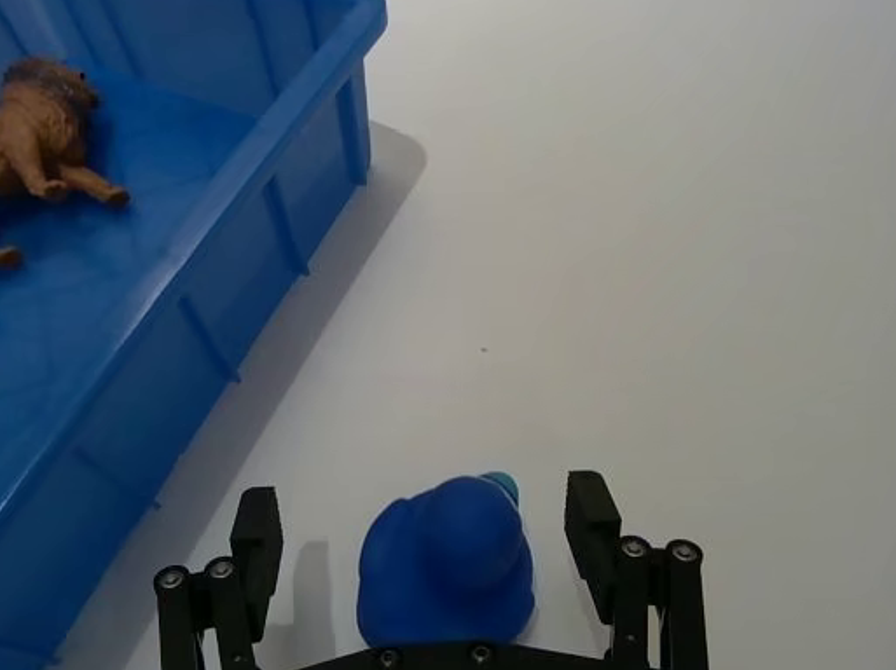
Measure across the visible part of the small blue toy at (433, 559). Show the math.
Physical size ~ 4.4 cm
Edges: (358, 562), (531, 557)
Size in the image = sqrt((531 - 358)**2 + (562 - 557)**2) = 173 px
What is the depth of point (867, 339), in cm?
23.2
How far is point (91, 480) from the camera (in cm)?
17.5
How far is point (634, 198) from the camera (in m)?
0.267
